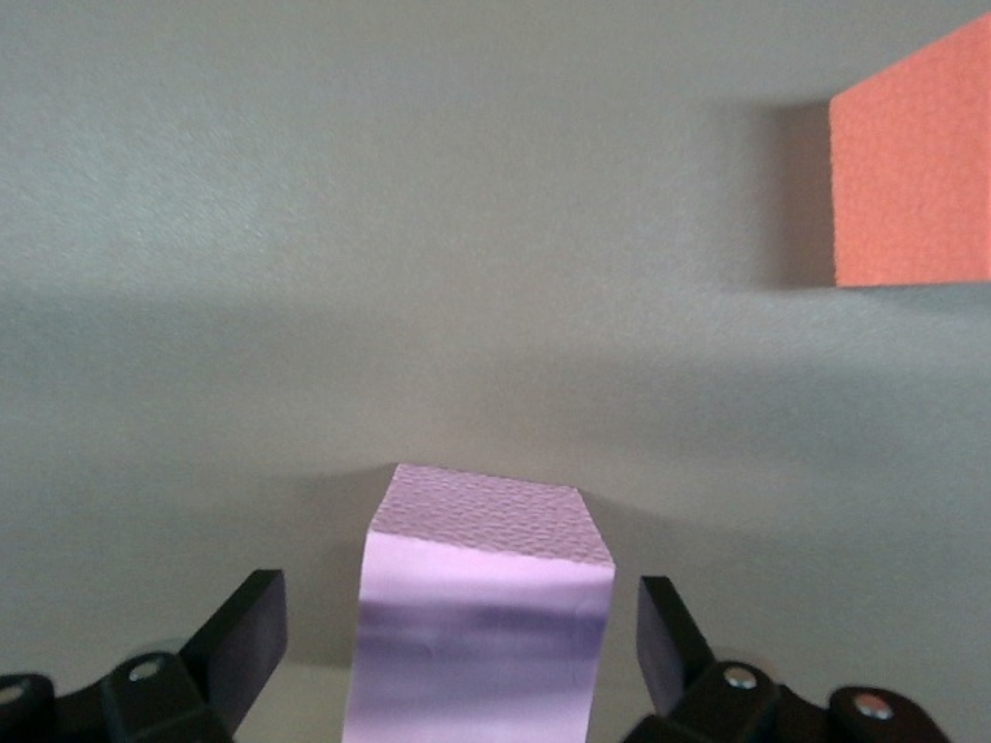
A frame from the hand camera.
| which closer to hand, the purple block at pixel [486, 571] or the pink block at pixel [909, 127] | The purple block |
